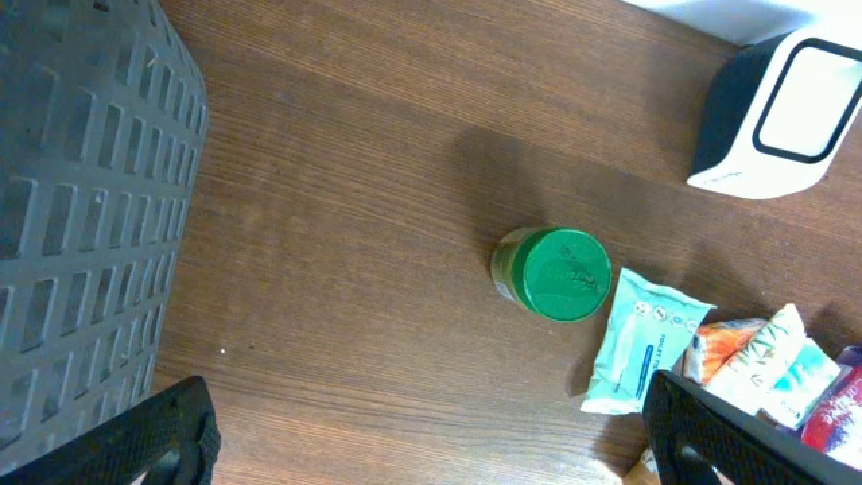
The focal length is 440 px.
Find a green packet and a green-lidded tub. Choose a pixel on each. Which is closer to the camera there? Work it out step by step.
Green packet: pixel (656, 315), depth ≈ 37.5 cm
Green-lidded tub: pixel (548, 260), depth ≈ 29.7 cm
Comparison: 29.7 < 37.5
Closer: green-lidded tub
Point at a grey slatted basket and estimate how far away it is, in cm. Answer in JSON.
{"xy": [105, 116], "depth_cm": 18.3}
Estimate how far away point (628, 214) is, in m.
0.402
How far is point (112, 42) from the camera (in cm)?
17.6
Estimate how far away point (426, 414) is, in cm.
37.9
